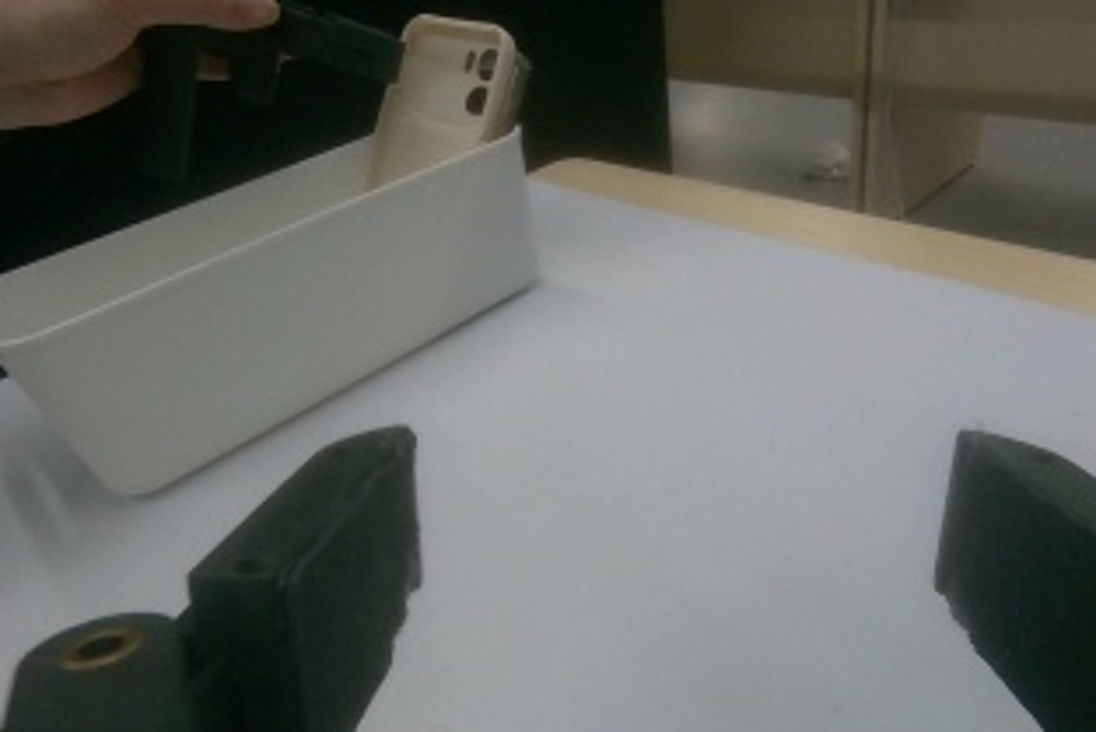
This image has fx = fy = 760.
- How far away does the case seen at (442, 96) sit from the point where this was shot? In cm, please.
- 45.1 cm
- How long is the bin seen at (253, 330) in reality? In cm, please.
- 25.5 cm
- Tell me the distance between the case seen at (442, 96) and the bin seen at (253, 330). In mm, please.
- 188 mm
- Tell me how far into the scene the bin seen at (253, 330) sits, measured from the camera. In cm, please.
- 36.1 cm
